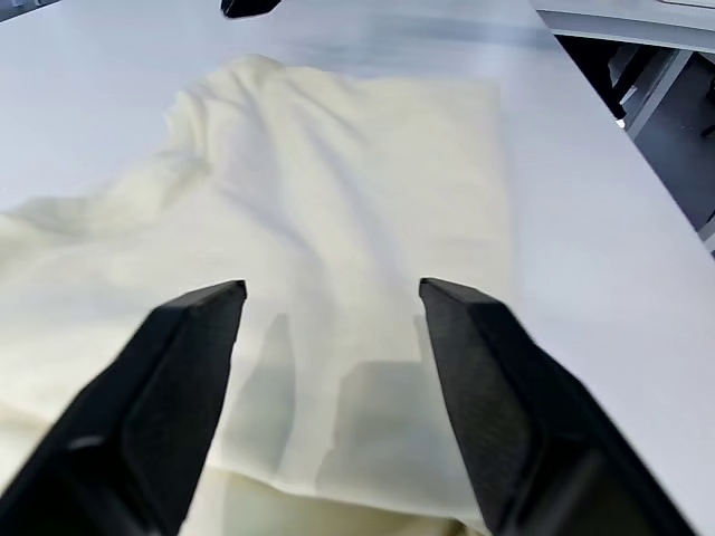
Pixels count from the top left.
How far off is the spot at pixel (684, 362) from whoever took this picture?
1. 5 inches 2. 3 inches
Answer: 1. 5 inches
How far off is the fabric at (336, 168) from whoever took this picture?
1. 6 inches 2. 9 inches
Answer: 2. 9 inches
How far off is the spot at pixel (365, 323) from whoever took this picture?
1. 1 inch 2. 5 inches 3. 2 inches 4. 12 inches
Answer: 2. 5 inches
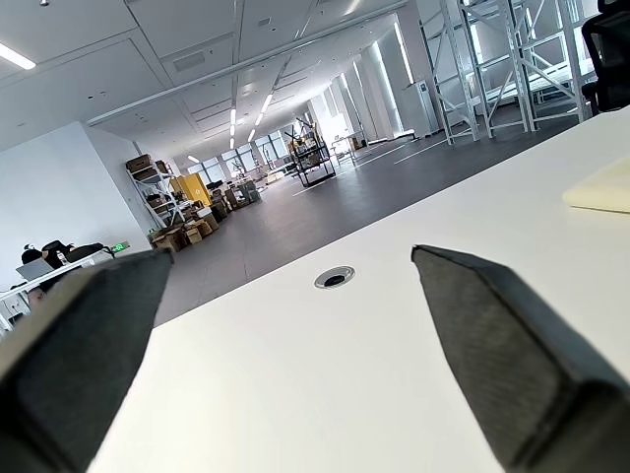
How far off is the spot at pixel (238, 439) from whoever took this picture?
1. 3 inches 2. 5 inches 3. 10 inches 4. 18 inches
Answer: 3. 10 inches
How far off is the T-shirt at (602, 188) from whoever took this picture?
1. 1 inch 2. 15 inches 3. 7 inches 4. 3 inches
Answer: 2. 15 inches
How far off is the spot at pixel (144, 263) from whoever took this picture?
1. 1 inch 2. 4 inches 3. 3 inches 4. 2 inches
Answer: 3. 3 inches
